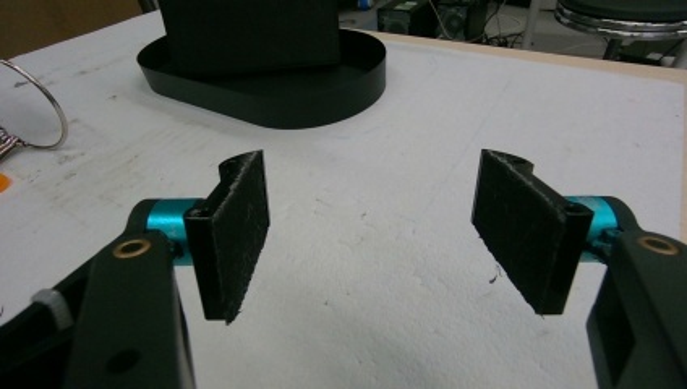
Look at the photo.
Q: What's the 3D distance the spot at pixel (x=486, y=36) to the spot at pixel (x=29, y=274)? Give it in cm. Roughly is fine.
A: Approximately 208 cm
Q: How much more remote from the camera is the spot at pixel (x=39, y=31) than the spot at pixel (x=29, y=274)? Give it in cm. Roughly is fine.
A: Approximately 130 cm
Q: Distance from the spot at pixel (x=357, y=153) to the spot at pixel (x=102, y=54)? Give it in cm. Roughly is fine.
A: Approximately 47 cm
